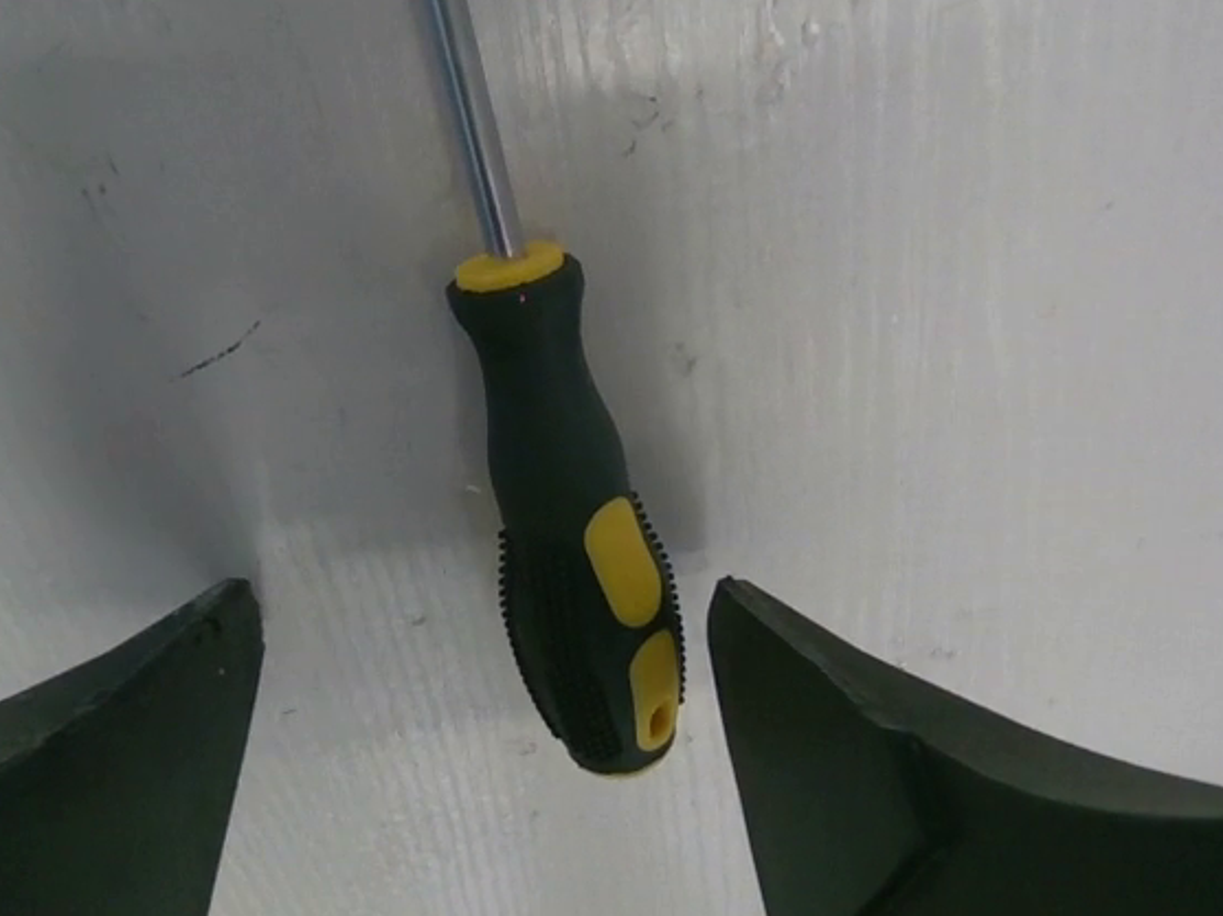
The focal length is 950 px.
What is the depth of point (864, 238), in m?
0.136
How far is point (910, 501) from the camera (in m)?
0.159
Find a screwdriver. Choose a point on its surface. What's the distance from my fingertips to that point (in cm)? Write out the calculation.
Where the fingertips would meet: pixel (486, 599), depth ≈ 14.9 cm
Screwdriver: pixel (587, 585), depth ≈ 13.0 cm
Forward = object depth - fingertip depth = 13.0 - 14.9 = -1.9 cm
Right of the fingertips ≈ 1.4 cm
Down from the fingertips ≈ -0.4 cm
Total distance = √(forward² + right² + down²) = √((-1.9)² + 1.4² + (-0.4)²) = 2.4 cm
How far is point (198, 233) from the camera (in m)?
0.126
